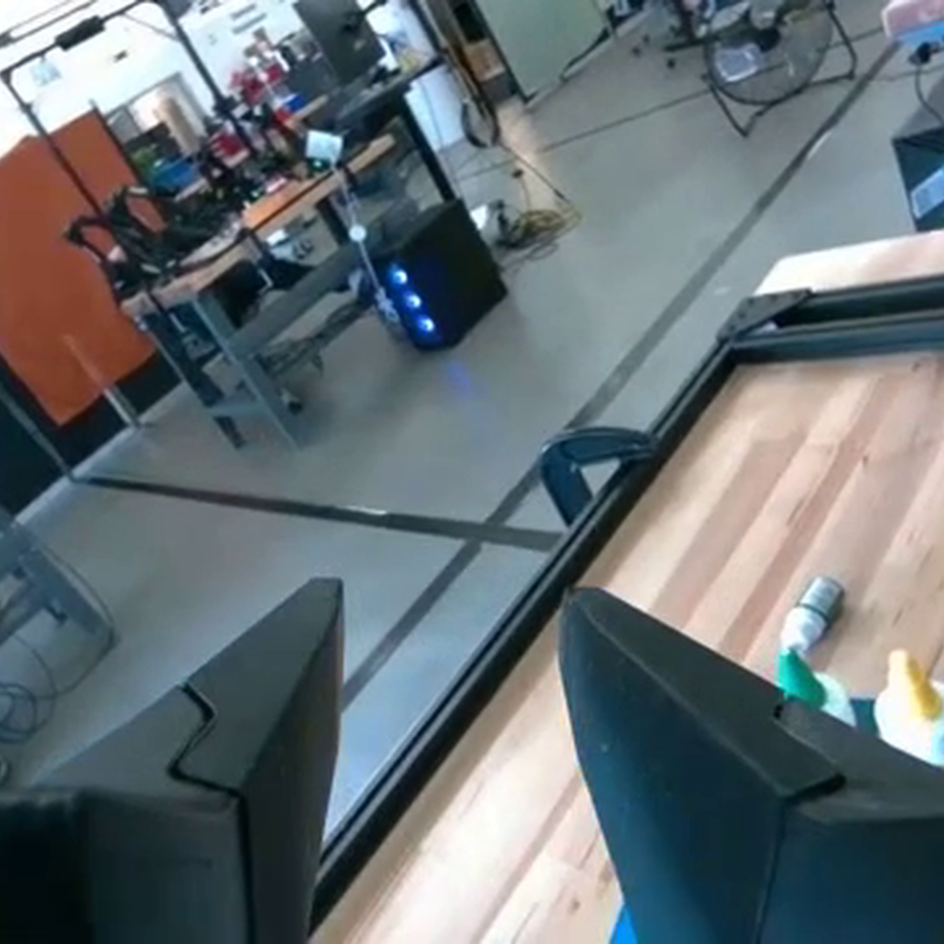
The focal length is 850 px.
end effector line-up move for the yellow-tipped bottle at column 924, row 719	170 millimetres to the right / 118 millimetres down
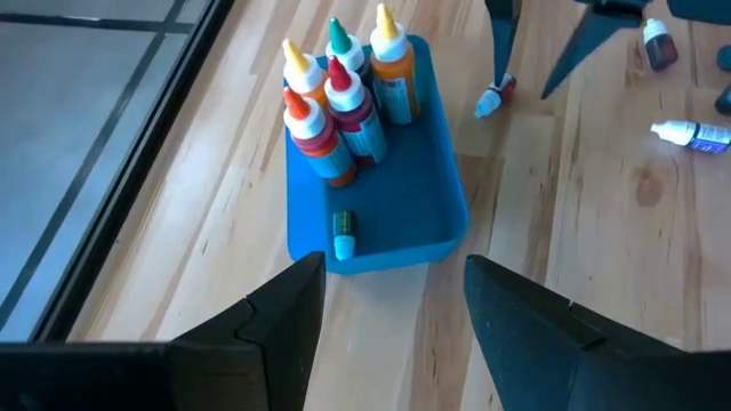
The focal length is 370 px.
end effector line-up move for the small vial at column 496, row 96	102 millimetres to the right / 37 millimetres up
